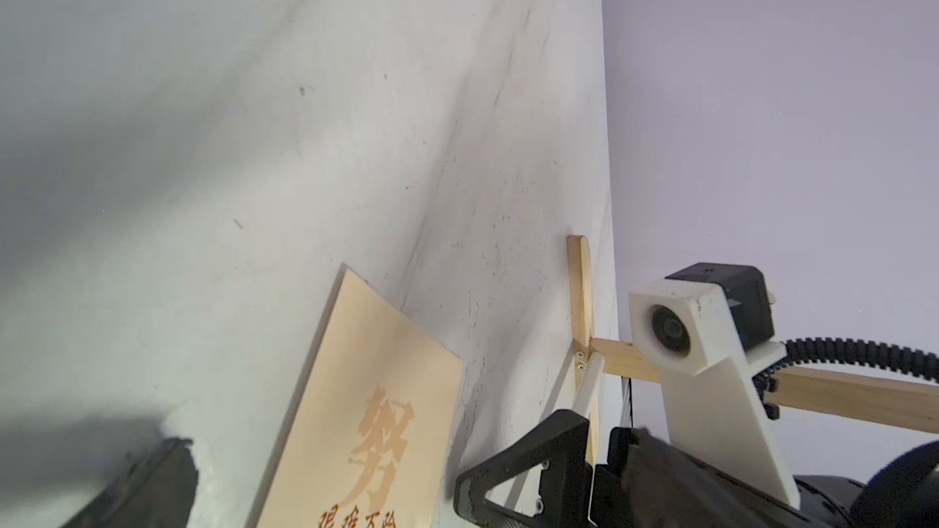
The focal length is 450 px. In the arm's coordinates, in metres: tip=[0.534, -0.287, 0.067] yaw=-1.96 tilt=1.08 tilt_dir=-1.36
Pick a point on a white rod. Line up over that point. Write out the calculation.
White rod: at (589, 387)
Going straight down, the gripper lands at: (289, 421)
Offset right in the image: about 0.301 m
Offset up in the image: about -0.068 m (as if seen from straight overhead; perspective puts the point's pixel above the landing spot)
Image right, in the arm's axes = (cos(yaw), sin(yaw)) = (cos(-1.96), sin(-1.96)) = (-0.379, -0.925)
Image up, in the arm's axes = (-sin(yaw), cos(yaw)) = (0.925, -0.379)
Move = offset right * image right + offset up * image up = 0.301 * (-0.379, -0.925) + (-0.068) * (0.925, -0.379) = (-0.177, -0.253) m
Goal = tip + move = (0.534, -0.287) + (-0.177, -0.253) = (0.357, -0.540) m
Distance to move = sqrt((-0.177)^2 + (-0.253)^2) = 0.309 m
Already lined up (within 0.02 m)? 0.309 >= 0.02, so no
